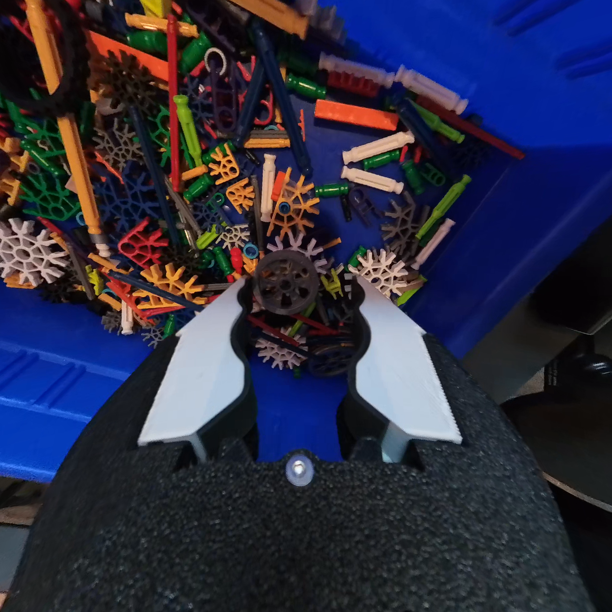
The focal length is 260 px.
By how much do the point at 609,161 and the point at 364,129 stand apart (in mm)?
95

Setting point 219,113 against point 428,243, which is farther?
point 428,243

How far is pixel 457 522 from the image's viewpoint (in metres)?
0.044

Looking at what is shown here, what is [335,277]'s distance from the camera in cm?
15.6

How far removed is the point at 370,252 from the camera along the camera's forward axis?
150 mm

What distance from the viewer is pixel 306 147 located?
129 mm

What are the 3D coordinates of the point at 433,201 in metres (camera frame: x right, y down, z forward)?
(0.071, -0.059, 0.144)

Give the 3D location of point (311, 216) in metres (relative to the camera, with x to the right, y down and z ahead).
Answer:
(0.003, -0.051, 0.147)

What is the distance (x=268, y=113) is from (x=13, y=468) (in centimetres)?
19.0

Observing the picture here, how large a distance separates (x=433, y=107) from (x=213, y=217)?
11.6cm

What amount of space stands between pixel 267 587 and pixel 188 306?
0.135m

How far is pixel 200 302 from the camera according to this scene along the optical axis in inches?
6.11

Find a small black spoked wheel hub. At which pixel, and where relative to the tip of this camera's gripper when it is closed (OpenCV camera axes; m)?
(285, 282), offset (-0.011, 0.002, -0.011)

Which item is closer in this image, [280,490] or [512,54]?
[280,490]

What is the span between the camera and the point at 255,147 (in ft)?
0.412

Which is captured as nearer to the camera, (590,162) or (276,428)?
(590,162)

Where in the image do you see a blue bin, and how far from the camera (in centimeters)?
(496, 83), 9.3 centimeters

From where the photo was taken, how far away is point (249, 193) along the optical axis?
13.5cm

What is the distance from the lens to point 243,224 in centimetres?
14.8
